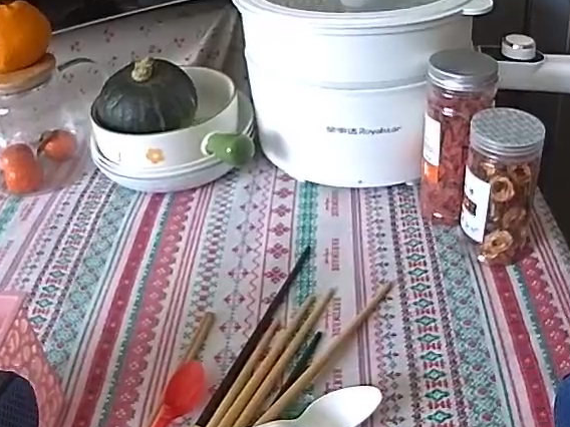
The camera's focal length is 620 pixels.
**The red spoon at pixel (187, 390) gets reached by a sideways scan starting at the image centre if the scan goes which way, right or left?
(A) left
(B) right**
A

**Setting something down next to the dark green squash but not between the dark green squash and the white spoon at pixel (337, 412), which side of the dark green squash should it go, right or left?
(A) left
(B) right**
A

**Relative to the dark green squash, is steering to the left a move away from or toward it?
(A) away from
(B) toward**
B

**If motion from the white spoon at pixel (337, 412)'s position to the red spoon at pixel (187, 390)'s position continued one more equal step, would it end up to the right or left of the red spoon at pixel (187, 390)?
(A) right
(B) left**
B

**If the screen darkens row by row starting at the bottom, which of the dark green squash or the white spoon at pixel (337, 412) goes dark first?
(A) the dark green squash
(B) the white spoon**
B

